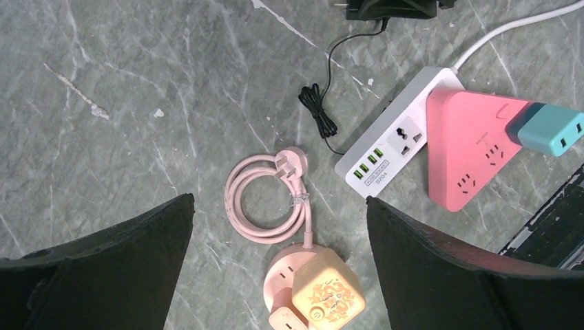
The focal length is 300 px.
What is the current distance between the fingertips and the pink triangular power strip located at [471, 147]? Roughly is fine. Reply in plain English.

The straight-line distance between the gripper tips and the pink triangular power strip located at [471, 147] is 10 in.

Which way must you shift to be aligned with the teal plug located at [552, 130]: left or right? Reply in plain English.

With respect to the fingers, the teal plug located at [552, 130] is located on the right.

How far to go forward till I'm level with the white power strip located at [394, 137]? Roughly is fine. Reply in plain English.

Looking down the gripper's axis, the fingertips are behind the white power strip located at [394, 137] by 6 in.

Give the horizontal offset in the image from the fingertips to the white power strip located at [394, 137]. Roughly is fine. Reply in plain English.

The left-right offset of the white power strip located at [394, 137] with respect to the end effector is 4 in right.

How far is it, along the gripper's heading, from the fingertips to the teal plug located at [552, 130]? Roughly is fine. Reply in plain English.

The fingertips would draw level with the teal plug located at [552, 130] after a forward move of 5 in.

